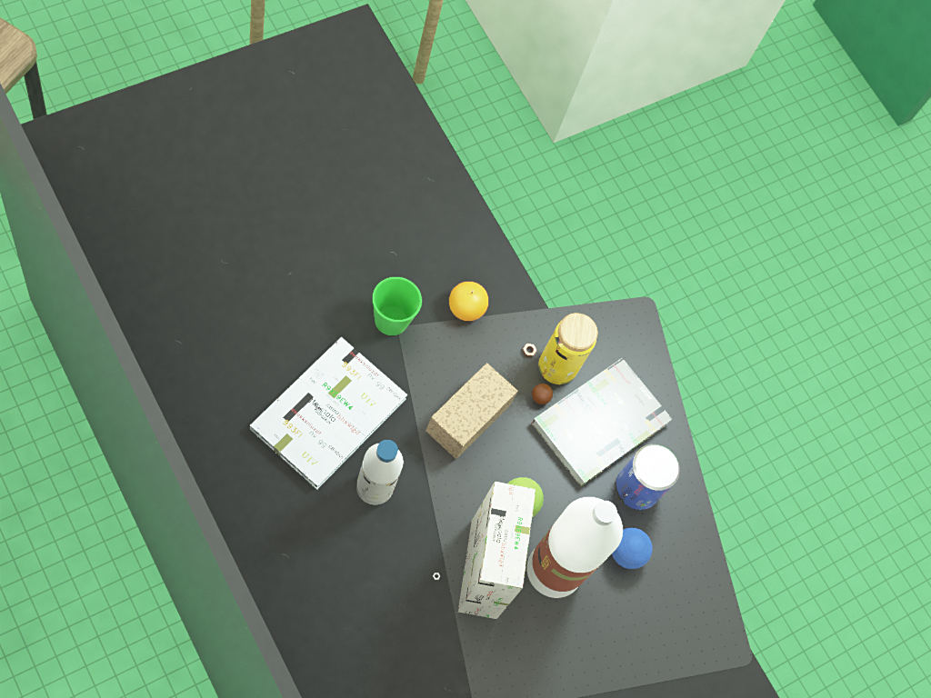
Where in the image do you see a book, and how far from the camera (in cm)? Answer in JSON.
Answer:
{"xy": [601, 422], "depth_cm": 224.1}

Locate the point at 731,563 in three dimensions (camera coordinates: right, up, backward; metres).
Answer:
(0.547, -0.443, -2.903)

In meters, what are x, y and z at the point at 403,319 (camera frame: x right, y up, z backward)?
(-0.101, 0.048, -2.277)

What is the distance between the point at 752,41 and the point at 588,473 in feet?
4.911

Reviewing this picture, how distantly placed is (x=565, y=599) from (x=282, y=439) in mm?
495

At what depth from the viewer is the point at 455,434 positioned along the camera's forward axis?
7.053ft

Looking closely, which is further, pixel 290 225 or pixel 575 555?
pixel 290 225

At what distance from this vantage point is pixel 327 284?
2285 mm

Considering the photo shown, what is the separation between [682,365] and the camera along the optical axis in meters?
3.064

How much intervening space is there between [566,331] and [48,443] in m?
1.173

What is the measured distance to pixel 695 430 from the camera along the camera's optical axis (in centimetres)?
300.8

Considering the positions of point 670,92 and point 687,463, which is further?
point 670,92

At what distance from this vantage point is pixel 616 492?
2.218m

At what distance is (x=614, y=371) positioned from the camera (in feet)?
7.481

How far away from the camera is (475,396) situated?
2.180 meters

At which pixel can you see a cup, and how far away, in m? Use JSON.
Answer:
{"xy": [395, 304], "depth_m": 2.280}

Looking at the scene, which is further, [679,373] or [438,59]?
[438,59]

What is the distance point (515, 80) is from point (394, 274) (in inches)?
43.75

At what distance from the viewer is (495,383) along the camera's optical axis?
2.194 metres
